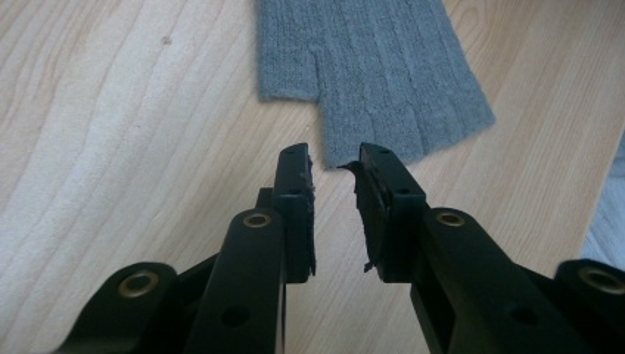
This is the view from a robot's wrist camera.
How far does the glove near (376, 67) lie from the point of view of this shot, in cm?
Roughly 15.4 cm.

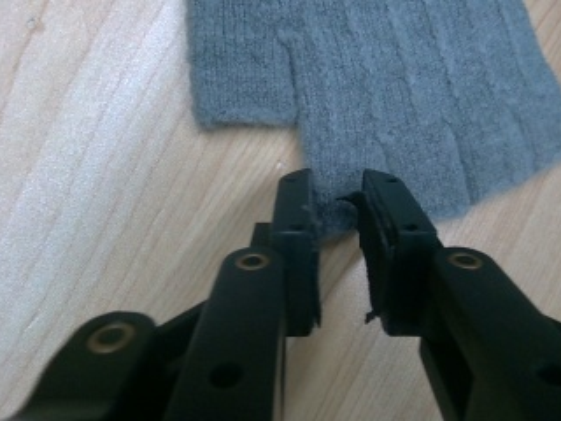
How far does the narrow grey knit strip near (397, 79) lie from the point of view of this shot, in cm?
Roughly 11.0 cm.

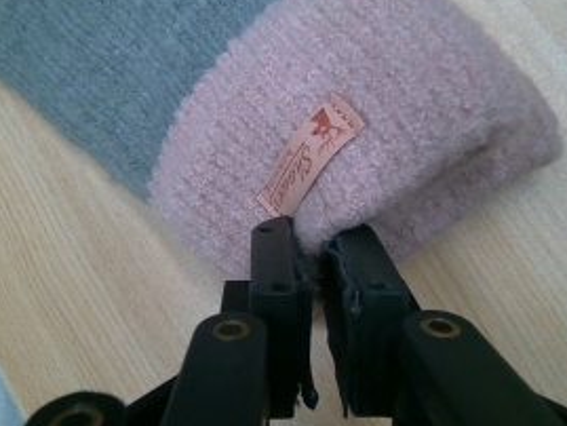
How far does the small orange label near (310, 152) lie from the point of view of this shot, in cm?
Roughly 10.9 cm.

